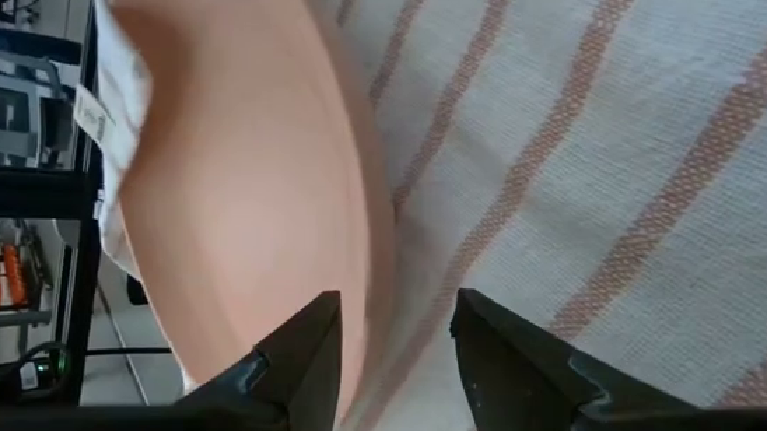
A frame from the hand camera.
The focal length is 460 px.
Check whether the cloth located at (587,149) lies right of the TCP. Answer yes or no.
yes
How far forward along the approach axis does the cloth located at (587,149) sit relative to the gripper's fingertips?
Around 12 millimetres forward.
